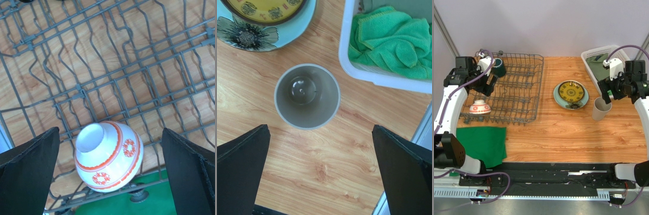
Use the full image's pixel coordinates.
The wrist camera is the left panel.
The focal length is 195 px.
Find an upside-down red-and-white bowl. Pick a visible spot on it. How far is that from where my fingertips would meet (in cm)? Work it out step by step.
Where the fingertips would meet: at (110, 134), depth ≈ 14.9 cm
Upside-down red-and-white bowl: at (108, 157), depth ≈ 25.9 cm
Ahead = object depth − fingertip depth = 25.9 − 14.9 = 11.0 cm
Right of the fingertips ≈ -0.3 cm
Down from the fingertips ≈ 4.4 cm
Distance = √(ahead² + right² + down²) = √(11.0² + (-0.3)² + 4.4²) = 11.9 cm
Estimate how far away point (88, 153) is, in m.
0.260
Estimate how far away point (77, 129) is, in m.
0.363
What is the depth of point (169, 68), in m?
0.325
